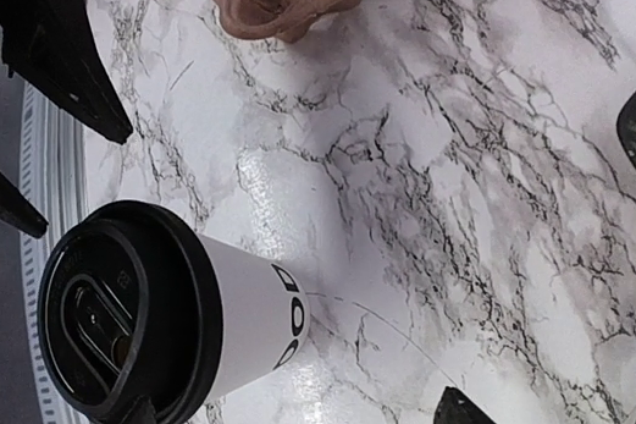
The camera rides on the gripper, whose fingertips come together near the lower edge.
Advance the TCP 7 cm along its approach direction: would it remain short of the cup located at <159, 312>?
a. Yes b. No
b
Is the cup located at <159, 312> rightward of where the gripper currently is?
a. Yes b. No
b
